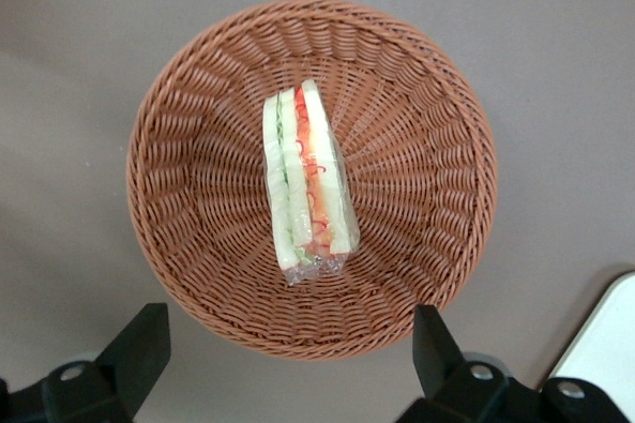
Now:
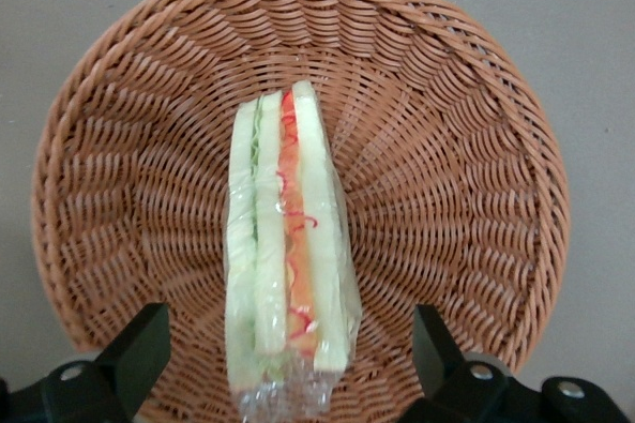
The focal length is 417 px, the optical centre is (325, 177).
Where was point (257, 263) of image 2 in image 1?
[289, 196]
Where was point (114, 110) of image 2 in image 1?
[178, 109]
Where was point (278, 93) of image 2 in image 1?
[292, 90]
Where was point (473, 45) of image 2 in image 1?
[421, 48]
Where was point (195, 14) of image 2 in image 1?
[233, 40]
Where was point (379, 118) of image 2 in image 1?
[363, 102]
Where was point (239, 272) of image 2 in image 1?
[278, 202]
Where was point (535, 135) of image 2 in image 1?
[468, 105]
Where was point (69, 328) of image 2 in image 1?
[156, 264]
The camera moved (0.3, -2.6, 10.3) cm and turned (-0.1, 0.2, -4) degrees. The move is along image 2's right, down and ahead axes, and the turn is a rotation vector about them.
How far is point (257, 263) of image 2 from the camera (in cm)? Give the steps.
In image 1: (289, 196)
Lens distortion: small
Corrected for the turn = (289, 196) rotated by (0.1, -0.2, 4) degrees = (286, 193)
Shift in y = 193 - 263 = -70 px
Pixels from centre = 193 - 177 = 16 px
Depth = (focal length * move down - pixels from centre * move ahead) / shift = (417 * (-2.6) - 16 * 10.3) / (-70) = (-1084.2 - 164.8) / (-70) = -1249 / (-70) = 17.8 cm
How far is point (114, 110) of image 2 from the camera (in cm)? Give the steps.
In image 1: (178, 109)
Lens distortion: small
Corrected for the turn = (178, 109) rotated by (0.1, -0.2, 4) degrees = (181, 98)
Shift in x = 181 - 114 = 67 px
Pixels from centre = 181 - 325 = -144 px
Depth = (focal length * move right - pixels from centre * move ahead) / shift = (417 * 0.3 - (-144) * 10.3) / 67 = (125.1 - (-1483.2)) / 67 = 1608.3 / 67 = 24.0 cm
